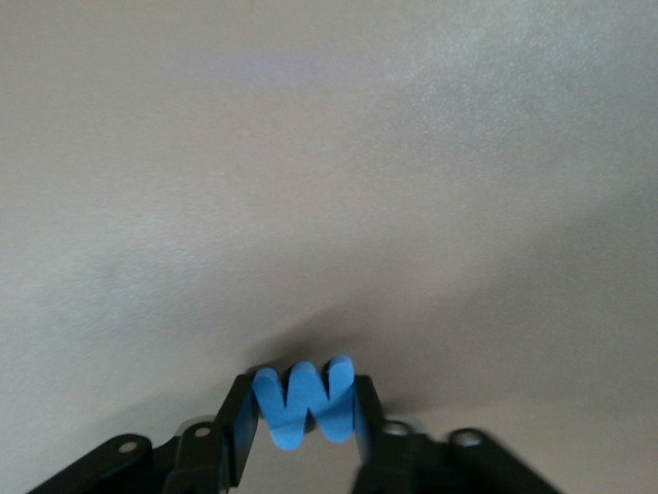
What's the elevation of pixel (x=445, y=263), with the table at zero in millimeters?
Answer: 0mm
